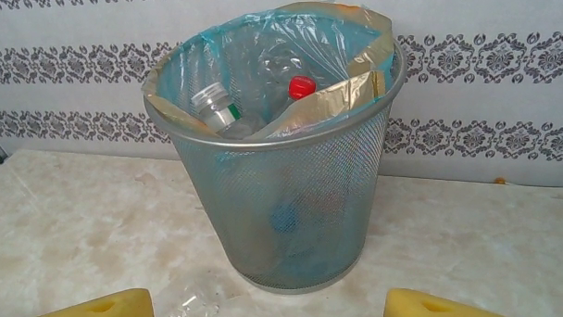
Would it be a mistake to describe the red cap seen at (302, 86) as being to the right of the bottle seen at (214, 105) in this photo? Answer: no
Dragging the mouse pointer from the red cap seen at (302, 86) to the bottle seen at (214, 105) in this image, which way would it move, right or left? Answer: left
